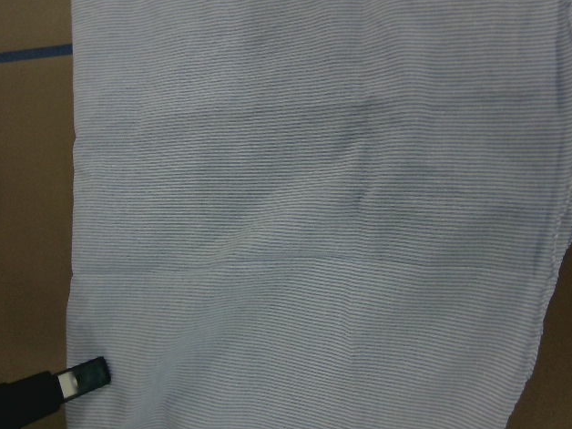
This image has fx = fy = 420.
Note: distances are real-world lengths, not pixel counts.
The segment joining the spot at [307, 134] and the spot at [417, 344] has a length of 16.1 cm.
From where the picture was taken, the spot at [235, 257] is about 31.4 cm away.
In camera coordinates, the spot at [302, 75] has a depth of 30.1 cm.
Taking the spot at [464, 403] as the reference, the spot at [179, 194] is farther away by 6.5 cm.
